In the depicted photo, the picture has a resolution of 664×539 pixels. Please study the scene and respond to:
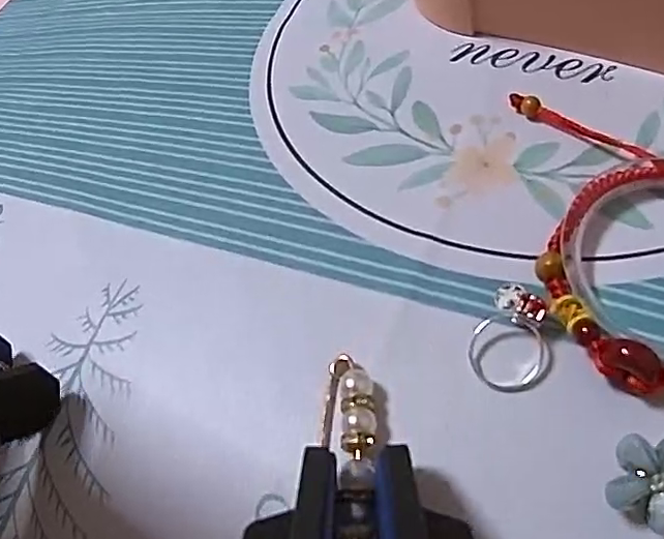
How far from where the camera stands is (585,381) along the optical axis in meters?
0.129

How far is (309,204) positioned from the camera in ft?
0.578

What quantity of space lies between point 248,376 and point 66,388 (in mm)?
56

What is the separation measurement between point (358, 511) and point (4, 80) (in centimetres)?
27.2

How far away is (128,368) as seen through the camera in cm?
16.1

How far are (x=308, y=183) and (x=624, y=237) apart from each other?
8.8 centimetres

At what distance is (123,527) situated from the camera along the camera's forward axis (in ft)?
0.451

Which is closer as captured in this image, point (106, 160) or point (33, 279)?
point (33, 279)

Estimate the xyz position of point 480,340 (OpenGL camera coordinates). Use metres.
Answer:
(0.034, -0.016, -0.141)

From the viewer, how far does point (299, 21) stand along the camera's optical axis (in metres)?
0.229

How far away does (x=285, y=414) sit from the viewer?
14.3cm

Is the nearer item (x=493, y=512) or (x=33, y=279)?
(x=493, y=512)

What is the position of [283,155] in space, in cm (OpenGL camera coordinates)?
(-1.5, 3.5, -19.0)

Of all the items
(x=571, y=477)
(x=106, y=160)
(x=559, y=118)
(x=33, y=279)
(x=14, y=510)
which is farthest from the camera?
(x=106, y=160)

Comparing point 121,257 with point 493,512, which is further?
point 121,257

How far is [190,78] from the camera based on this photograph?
0.226m

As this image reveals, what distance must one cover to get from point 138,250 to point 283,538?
0.115 meters

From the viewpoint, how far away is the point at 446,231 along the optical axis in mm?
160

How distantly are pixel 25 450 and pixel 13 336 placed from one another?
0.131 feet

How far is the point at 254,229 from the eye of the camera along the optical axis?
17.7 cm

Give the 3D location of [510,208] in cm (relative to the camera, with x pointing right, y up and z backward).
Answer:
(4.6, 1.6, -15.9)

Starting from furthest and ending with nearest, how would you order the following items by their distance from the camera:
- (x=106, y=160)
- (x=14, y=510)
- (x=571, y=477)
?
1. (x=106, y=160)
2. (x=14, y=510)
3. (x=571, y=477)
